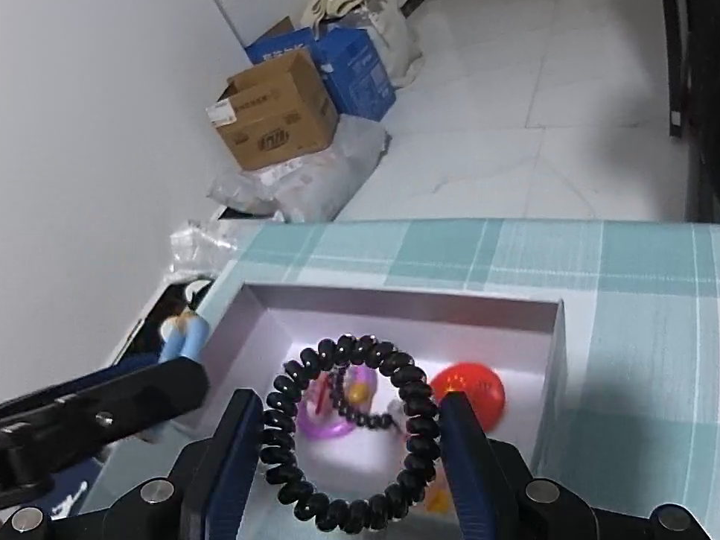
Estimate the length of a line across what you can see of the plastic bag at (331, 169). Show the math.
True size ≈ 40.7 cm
Opposite edges: (246, 211), (386, 144)
Size in pixels = √((386 − 246)² + (211 − 144)²) = 155 px
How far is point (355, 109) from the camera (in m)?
1.247
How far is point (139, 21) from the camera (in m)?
0.923
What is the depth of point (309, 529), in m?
0.212
